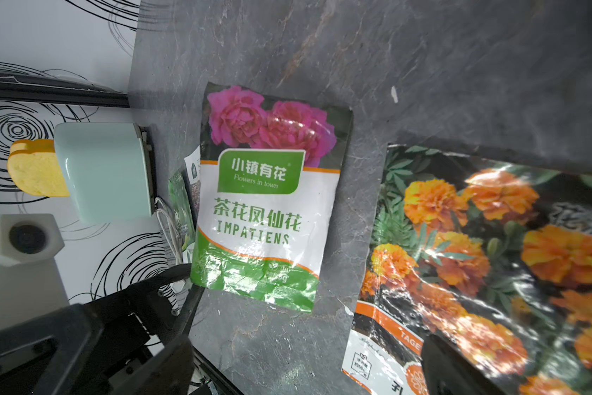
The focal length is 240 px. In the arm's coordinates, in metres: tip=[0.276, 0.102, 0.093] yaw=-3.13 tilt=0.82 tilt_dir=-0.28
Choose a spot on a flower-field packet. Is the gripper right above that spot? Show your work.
Flower-field packet: pixel (272, 143)
Where the gripper would land: (402, 274)
Offset right in the picture ≈ -0.084 m
Offset up in the picture ≈ 0.073 m
Picture right, in the arm's axes = (cos(yaw), sin(yaw)) = (cos(-3.13), sin(-3.13)) = (-1.000, -0.012)
Picture up, in the arm's axes = (-sin(yaw), cos(yaw)) = (0.012, -1.000)
Move = offset right × picture right + offset up × picture up = -0.084 × (-1.000, -0.012) + 0.073 × (0.012, -1.000) = (0.085, -0.072) m
New position = tip + move = (0.276, 0.102) + (0.085, -0.072) = (0.361, 0.030) m
Length of the move = √(0.085² + (-0.072)²) = 0.111 m
Lined up (within 0.02 m)? 0.111 ≥ 0.02, so no
